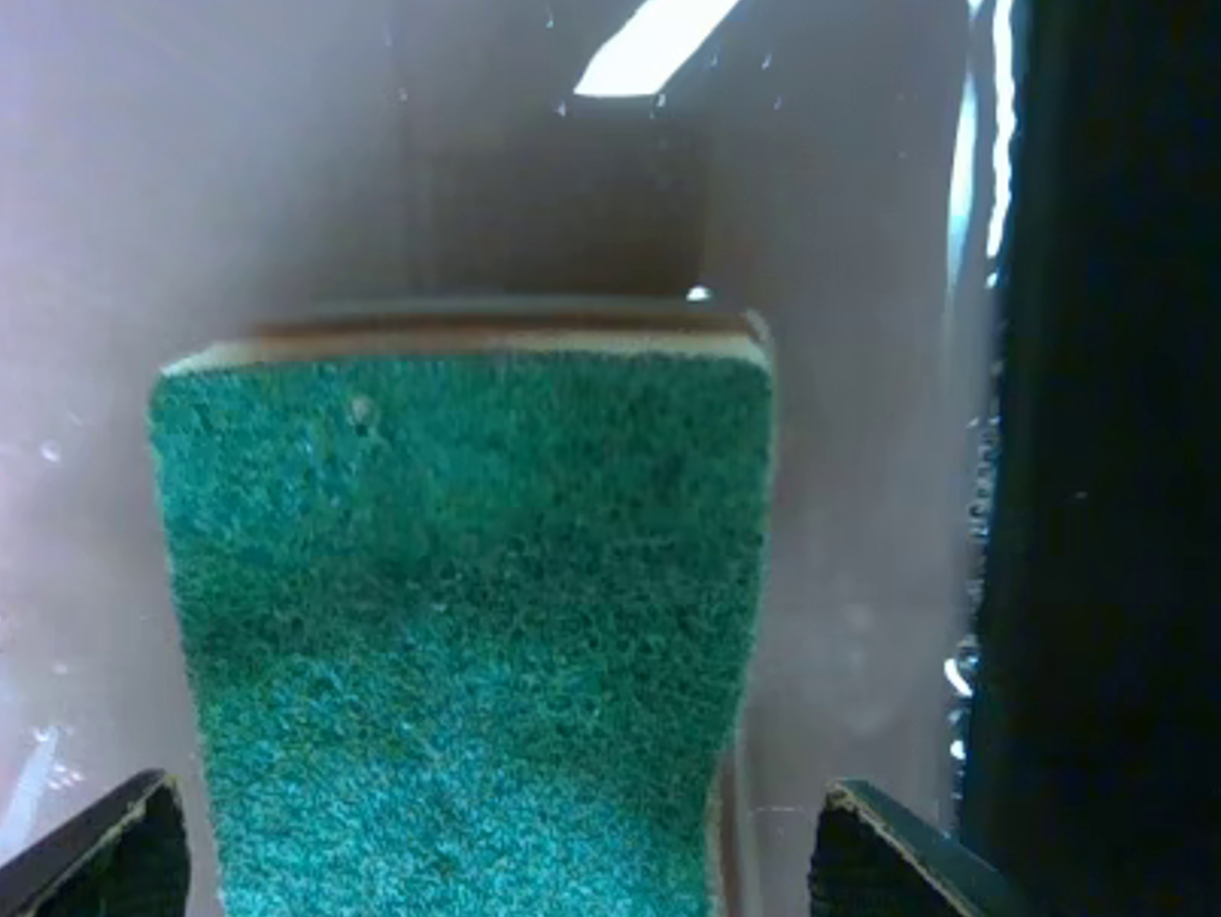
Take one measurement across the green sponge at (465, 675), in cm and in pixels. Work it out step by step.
Physical span ~ 5.1 cm
Opposite edges: (191, 677), (741, 673)
Apparent span = sqrt((741 - 191)**2 + (677 - 673)**2) = 550 px
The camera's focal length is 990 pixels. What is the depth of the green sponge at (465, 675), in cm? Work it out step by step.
Depth = focal length * physical span / apparent span = 990 * 5.1 / 550 = 9.2 cm
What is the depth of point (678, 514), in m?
0.085
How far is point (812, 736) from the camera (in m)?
0.121
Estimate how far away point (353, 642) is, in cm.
9.0
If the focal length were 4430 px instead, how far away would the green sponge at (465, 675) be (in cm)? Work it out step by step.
Depth = focal length * physical span / apparent span = 4430 * 5.1 / 550 = 41.1 cm
